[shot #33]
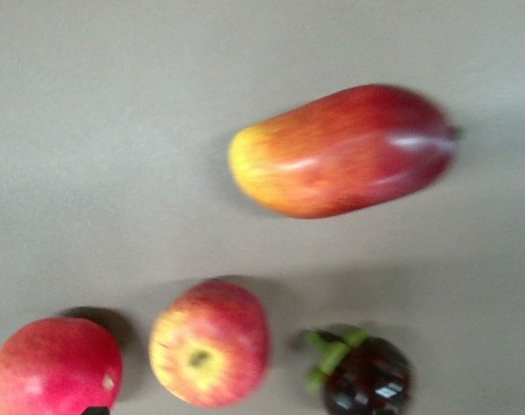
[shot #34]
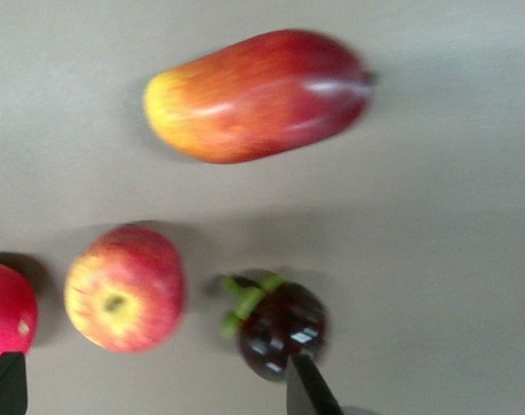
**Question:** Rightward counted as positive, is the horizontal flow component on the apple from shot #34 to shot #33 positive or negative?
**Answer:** positive

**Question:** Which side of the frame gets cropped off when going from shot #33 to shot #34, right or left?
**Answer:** left

